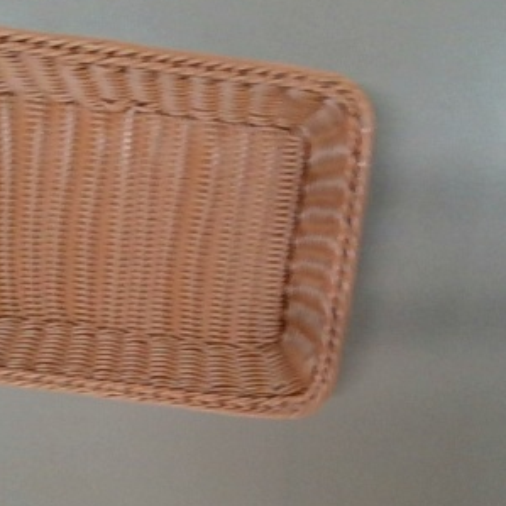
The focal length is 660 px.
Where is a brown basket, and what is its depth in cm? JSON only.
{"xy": [102, 219], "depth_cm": 51.1}
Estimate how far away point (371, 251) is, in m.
0.521
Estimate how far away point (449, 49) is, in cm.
48.8
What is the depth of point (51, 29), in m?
0.483
